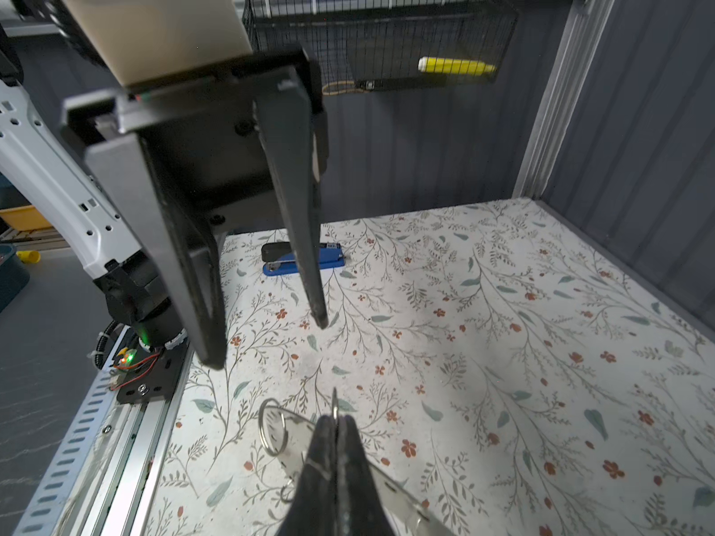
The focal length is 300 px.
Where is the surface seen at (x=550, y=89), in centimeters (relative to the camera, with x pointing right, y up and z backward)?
(39.0, 34.1, -63.3)

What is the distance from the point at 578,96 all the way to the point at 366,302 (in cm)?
57.6

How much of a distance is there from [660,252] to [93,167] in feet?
2.361

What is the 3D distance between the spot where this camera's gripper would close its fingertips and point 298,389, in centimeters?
31.4

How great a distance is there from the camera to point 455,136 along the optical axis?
2.165ft

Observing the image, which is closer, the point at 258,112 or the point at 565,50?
the point at 258,112

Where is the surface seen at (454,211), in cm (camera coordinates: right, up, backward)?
(21.6, 12.2, -69.8)

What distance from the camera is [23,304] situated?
1.641 feet

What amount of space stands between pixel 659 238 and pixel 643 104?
205 millimetres

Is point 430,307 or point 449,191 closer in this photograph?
point 430,307

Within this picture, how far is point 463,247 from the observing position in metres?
0.600

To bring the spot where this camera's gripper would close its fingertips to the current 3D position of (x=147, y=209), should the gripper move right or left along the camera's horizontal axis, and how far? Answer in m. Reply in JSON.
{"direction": "left", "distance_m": 0.061}

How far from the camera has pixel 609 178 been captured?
0.586m

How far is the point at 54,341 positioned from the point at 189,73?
0.553m

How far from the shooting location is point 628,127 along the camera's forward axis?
21.30 inches

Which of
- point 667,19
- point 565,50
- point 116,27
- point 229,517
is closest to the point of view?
point 116,27

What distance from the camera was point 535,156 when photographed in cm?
70.7

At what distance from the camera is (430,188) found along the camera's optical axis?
71.9 centimetres

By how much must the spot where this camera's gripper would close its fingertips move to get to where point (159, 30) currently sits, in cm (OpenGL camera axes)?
(-6.1, 12.5, -0.2)

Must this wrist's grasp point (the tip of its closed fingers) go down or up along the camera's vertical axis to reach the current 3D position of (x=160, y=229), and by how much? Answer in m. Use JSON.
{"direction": "up", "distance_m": 0.060}

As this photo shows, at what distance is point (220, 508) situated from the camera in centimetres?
29.5

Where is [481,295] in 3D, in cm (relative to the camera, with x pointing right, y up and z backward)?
(19.8, -4.2, -50.2)

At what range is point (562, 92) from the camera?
627mm

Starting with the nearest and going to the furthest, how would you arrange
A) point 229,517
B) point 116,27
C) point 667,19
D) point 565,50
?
point 116,27 → point 229,517 → point 667,19 → point 565,50

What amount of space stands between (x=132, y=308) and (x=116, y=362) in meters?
0.105

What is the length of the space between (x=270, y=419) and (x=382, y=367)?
15.3 cm

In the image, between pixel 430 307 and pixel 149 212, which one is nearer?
pixel 149 212
